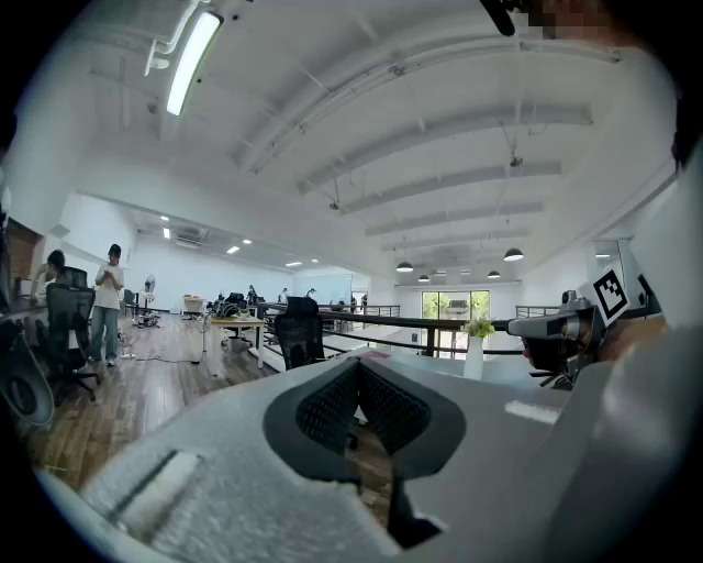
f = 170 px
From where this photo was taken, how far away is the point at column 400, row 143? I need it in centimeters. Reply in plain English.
The point at column 400, row 143 appears at a camera distance of 220.9 centimeters.
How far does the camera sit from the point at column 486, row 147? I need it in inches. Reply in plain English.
Measured from the camera, the point at column 486, row 147 is 79.8 inches away.
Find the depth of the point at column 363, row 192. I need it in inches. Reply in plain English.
The point at column 363, row 192 has a depth from the camera of 152.8 inches.
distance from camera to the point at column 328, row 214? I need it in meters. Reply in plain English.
The estimated depth of the point at column 328, row 214 from the camera is 4.525 meters.
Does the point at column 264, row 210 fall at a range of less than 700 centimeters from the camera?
yes
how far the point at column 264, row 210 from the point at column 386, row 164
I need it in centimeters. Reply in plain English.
The 3D distance between the point at column 264, row 210 and the point at column 386, row 164 comes to 258.4 centimeters.
